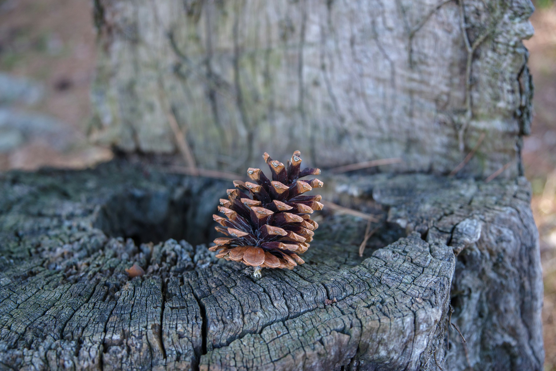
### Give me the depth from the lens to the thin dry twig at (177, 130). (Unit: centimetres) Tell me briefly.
The thin dry twig at (177, 130) sits about 35.5 cm away.

